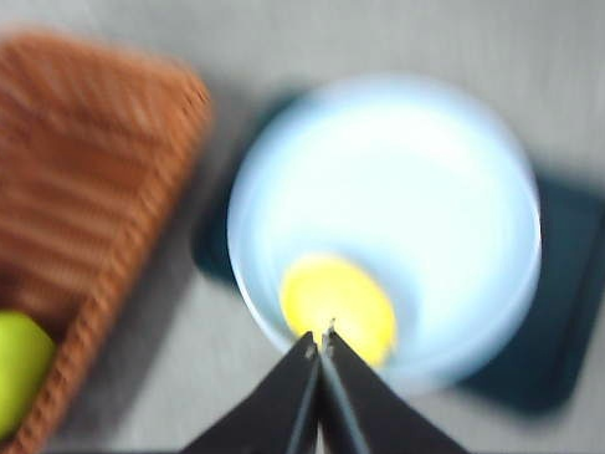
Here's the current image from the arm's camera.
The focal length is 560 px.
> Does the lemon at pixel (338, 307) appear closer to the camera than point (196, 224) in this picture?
Yes.
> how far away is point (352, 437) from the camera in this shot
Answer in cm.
Around 8.8 cm.
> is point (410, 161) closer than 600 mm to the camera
Yes.
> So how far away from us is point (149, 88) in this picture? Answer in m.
Around 0.415 m.
